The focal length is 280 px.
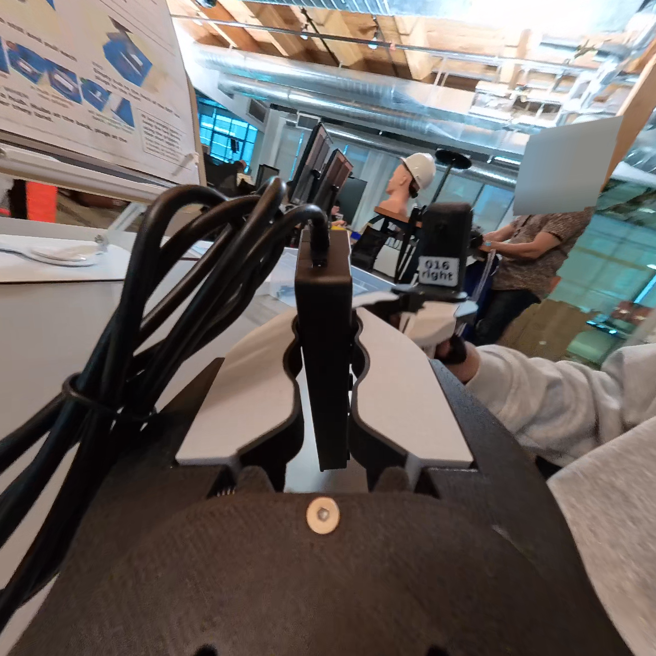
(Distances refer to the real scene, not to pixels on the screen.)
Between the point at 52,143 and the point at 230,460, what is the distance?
0.419 metres

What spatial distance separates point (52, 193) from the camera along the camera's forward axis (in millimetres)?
2251

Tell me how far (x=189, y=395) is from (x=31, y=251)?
0.489 m

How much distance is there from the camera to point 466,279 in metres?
1.913

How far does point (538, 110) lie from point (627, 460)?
5.174m

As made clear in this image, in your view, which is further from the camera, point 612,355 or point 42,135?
point 612,355

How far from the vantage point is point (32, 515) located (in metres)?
0.146

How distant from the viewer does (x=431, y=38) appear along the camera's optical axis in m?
3.672

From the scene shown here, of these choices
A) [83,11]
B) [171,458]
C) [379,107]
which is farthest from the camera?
[379,107]

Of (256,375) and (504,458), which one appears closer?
(504,458)

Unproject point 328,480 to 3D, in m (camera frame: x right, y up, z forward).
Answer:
(0.001, -0.127, 0.229)

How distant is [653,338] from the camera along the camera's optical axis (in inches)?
108.56

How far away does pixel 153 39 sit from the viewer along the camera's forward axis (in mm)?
391

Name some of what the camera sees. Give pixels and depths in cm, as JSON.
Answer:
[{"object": "black hub", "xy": [323, 355], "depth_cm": 11.5}, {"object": "desk", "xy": [53, 319], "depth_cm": 28.7}, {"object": "instruction sheet", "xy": [89, 71], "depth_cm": 31.8}]

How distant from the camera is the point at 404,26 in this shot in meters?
3.252

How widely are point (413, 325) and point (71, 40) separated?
1.579 feet

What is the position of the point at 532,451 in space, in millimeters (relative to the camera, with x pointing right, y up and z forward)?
(254, -153, 342)

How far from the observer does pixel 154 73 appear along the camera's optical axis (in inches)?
15.29
